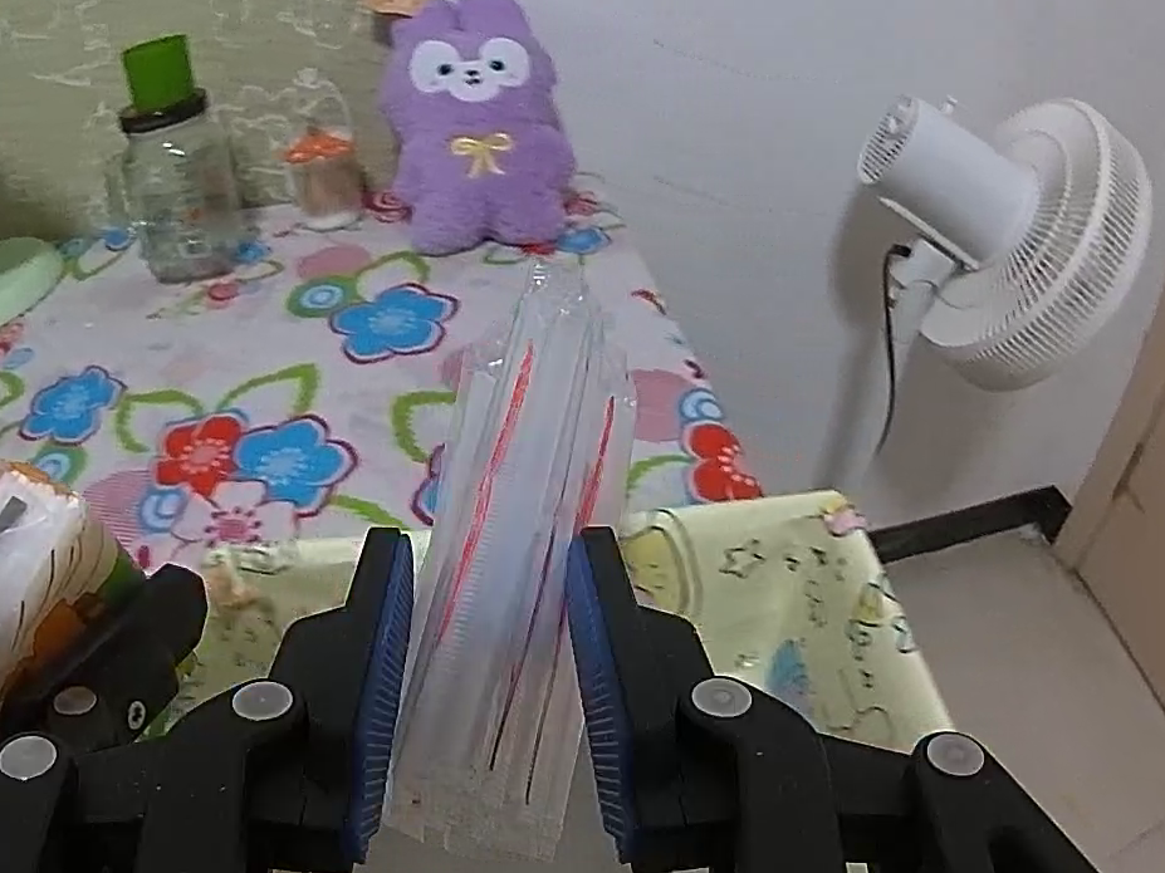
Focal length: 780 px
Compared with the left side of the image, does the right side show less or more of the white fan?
More

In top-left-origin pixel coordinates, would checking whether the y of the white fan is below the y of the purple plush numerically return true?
No

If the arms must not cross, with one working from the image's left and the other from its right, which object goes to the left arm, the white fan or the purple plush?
The purple plush

